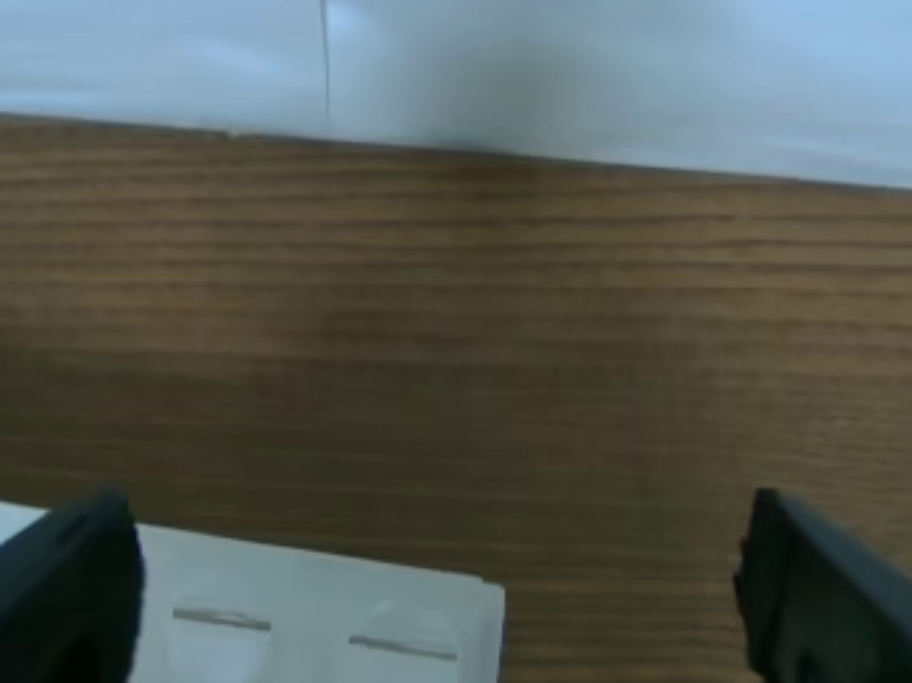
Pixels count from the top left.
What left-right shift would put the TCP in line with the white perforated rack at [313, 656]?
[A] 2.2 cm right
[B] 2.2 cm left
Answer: B
